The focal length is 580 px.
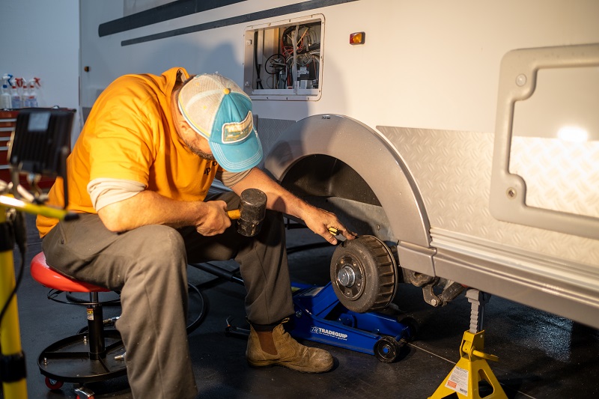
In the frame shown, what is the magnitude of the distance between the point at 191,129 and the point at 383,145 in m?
0.68

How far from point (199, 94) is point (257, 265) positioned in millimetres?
766

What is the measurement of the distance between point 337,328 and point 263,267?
518 millimetres

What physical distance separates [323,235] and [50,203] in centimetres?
104

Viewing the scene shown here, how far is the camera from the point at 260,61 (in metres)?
2.77

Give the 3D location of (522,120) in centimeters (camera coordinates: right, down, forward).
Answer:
(64, -23, 167)

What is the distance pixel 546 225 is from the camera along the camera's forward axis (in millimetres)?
1639

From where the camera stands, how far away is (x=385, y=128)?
6.91 feet

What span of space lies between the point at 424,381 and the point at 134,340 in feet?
4.10

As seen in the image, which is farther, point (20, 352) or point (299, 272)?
point (299, 272)

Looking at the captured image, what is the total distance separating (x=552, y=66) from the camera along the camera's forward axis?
5.17 ft

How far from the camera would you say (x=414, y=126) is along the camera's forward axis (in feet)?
6.56

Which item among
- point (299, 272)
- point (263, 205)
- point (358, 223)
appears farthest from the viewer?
point (299, 272)

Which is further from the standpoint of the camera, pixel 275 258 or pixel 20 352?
pixel 275 258

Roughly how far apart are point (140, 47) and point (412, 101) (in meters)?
2.35

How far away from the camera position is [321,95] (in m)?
2.36

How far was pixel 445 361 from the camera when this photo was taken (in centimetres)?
259

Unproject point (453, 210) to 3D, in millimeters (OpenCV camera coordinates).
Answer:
(503, 37, 1888)

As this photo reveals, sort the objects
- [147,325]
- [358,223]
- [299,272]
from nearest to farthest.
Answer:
[147,325]
[358,223]
[299,272]

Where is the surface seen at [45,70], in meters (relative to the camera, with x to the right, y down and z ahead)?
(-3.27, -1.65, 7.43)

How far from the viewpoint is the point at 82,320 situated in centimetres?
298

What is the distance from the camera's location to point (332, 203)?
2717 millimetres

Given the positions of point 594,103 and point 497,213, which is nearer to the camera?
point 594,103
